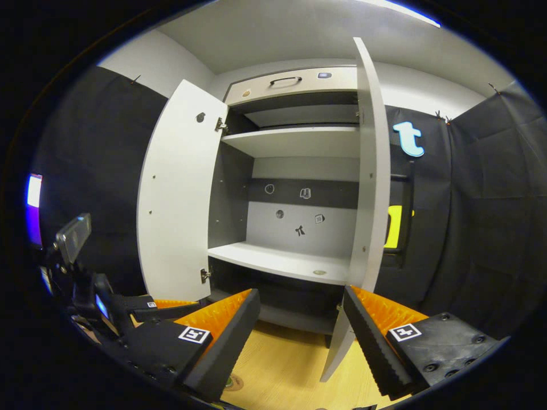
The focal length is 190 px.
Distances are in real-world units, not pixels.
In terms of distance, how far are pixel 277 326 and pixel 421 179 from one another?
109.2 cm

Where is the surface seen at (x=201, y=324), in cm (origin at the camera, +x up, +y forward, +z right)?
(-8.0, 8.2, -4.7)

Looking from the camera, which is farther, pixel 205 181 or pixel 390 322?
pixel 205 181

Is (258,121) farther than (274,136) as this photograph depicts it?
Yes

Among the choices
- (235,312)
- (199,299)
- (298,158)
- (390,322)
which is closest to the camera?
(390,322)

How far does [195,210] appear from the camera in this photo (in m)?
0.521

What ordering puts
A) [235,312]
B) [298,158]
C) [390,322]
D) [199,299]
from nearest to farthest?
[390,322] < [235,312] < [199,299] < [298,158]

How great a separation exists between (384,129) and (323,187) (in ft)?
1.654

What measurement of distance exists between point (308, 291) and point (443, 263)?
2.564ft

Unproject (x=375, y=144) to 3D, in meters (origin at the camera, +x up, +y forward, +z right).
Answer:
(0.076, 0.165, 0.108)

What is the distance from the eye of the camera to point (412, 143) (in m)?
0.775

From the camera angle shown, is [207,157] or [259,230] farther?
[259,230]

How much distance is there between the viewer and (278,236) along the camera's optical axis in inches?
28.63

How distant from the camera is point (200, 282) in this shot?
0.534 meters

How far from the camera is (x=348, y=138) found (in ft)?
1.516

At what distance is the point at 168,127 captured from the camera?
1.268ft

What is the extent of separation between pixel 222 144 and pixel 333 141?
0.376 meters

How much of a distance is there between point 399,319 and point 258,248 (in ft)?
2.073

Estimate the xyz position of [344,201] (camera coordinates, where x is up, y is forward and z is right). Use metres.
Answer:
(0.014, 0.626, 0.257)

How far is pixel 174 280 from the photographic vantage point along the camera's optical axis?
437 millimetres

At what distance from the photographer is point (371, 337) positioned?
0.061m

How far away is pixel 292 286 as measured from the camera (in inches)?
29.56

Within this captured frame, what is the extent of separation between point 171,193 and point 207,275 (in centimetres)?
33.5
